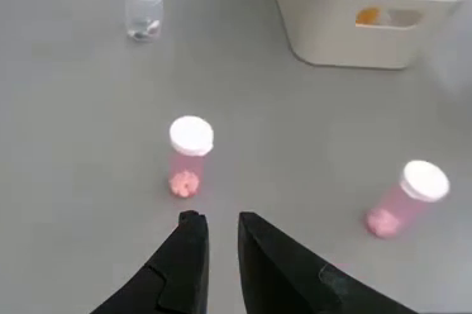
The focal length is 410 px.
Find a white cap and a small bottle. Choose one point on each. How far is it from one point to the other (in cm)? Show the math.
White cap: at (191, 131), depth ≈ 24.9 cm
Small bottle: at (423, 188), depth ≈ 24.0 cm
Offset in the image plane ≈ 14.1 cm
Depth offset = 24.9 - 24.0 = 0.9 cm
Straight-line distance = √(offset in the image plane² + depth offset²) = √(14.1² + 0.9²) = 14.1 cm
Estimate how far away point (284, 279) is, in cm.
6.9
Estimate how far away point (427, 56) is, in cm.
41.5
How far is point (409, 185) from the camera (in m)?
0.246
